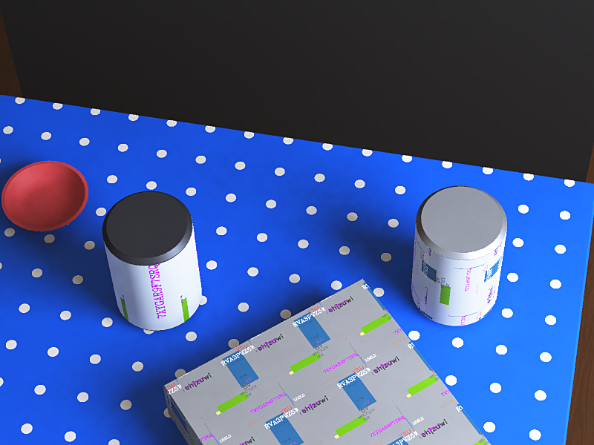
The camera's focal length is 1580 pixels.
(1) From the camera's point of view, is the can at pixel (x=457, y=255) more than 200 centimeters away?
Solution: No.
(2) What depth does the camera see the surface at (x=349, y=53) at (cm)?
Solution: 187
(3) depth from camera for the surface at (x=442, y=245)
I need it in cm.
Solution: 127
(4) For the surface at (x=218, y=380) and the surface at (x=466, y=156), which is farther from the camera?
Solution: surface at (x=466, y=156)
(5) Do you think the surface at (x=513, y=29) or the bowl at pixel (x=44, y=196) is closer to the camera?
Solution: bowl at pixel (x=44, y=196)
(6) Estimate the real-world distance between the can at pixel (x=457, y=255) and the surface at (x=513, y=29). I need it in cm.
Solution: 58
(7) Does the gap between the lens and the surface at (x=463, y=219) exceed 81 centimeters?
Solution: Yes.
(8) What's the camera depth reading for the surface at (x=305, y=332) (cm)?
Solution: 130
